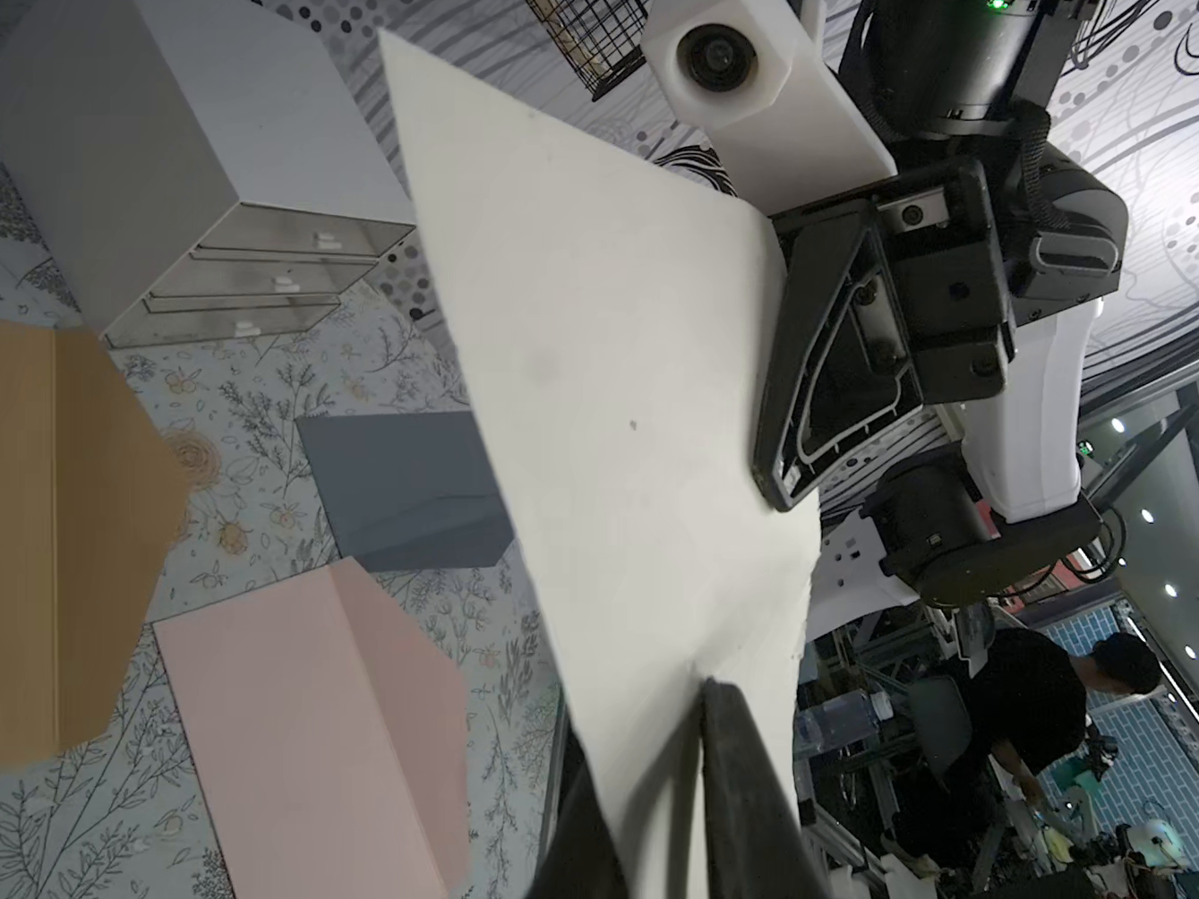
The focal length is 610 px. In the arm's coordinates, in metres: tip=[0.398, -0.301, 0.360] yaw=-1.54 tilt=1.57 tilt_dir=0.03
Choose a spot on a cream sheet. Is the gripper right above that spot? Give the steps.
Cream sheet: pixel (613, 350)
Going straight down, the gripper lands: below the image
Gap right in the image ≈ -0.045 m
Gap up in the image ≈ 0.017 m
Image right, in the arm's axes = (cos(yaw), sin(yaw)) = (cos(-1.54), sin(-1.54)) = (0.031, -1.000)
Image up, in the arm's axes = (-sin(yaw), cos(yaw)) = (1.000, 0.031)
Move = gap right × image right + gap up × image up = -0.045 × (0.031, -1.000) + 0.017 × (1.000, 0.031) = (0.016, 0.046) m
Goal = tip + move = (0.398, -0.301) + (0.016, 0.046) = (0.414, -0.255) m
Distance to move = √(0.016² + 0.046²) = 0.049 m
Lined up (within 0.02 m)? 0.049 ≥ 0.02, so no
